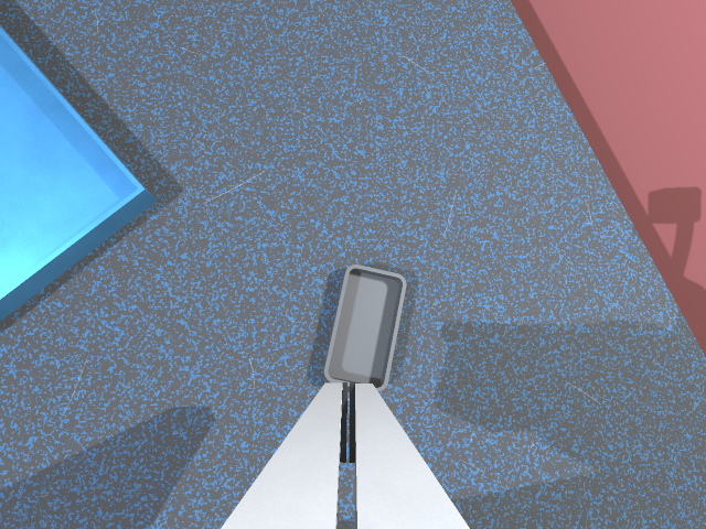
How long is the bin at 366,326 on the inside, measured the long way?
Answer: Roughly 0.060m
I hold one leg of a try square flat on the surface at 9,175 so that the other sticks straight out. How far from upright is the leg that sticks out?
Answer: Roughly 0 deg
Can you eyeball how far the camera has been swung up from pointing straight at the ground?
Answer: Roughly 11 deg
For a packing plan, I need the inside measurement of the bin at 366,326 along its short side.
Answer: Roughly 0.030m
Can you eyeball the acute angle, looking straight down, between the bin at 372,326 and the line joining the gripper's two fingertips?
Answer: Roughly 79 deg
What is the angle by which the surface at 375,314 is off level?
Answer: Roughly 0 deg
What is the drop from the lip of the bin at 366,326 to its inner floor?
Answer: Roughly 0.011m
